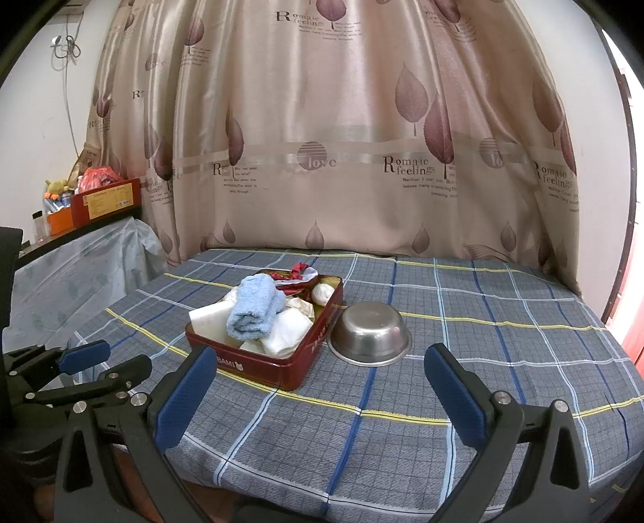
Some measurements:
### Is the gap between the camera and the steel bowl at column 370, row 332 smaller than 0.55 metres?
Yep

### How far back from the lens is the curtain at column 342, row 121? (Unit: m)
0.53

### What's the z-distance of the spot at pixel column 526, row 323 from the camera? (Unit: m)
0.34

### The curtain at column 342, row 121 from the spot at pixel column 242, row 196, distance? (Unit: m)
0.34

